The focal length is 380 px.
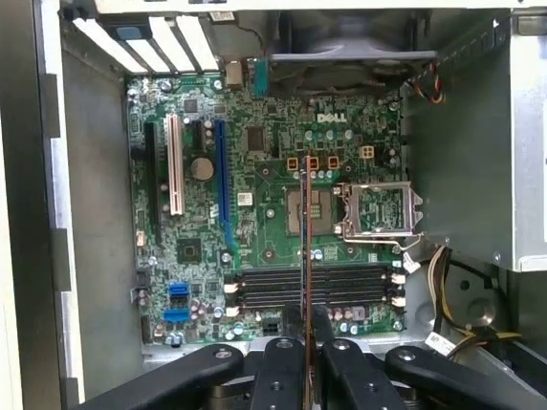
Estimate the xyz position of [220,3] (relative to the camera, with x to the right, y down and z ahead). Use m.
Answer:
(-0.025, -0.097, 0.179)

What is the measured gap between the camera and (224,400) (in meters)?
0.10

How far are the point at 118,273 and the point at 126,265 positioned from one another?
18 millimetres

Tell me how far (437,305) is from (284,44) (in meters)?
0.28

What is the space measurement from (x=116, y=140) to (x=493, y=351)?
1.164ft

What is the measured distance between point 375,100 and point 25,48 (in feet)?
0.87

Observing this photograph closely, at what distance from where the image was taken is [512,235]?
0.681 ft

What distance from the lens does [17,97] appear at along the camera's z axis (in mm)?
181

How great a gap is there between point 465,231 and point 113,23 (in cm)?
25.4

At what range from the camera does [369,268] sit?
34.6 cm

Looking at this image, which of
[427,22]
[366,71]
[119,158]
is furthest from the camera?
[119,158]

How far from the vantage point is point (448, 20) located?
21.7 cm

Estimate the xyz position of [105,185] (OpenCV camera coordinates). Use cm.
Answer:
(-13.0, -1.5, 29.3)

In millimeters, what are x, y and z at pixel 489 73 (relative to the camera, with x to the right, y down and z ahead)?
(127, -78, 219)

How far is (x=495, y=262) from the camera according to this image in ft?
0.74

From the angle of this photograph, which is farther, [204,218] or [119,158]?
[204,218]

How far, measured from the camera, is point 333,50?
7.78 inches

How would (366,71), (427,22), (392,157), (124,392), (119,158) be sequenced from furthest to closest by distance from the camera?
1. (392,157)
2. (119,158)
3. (366,71)
4. (427,22)
5. (124,392)

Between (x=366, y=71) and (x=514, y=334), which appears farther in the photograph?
(x=514, y=334)

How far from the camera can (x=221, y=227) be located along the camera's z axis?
344mm

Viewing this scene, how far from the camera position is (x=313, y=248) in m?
0.35
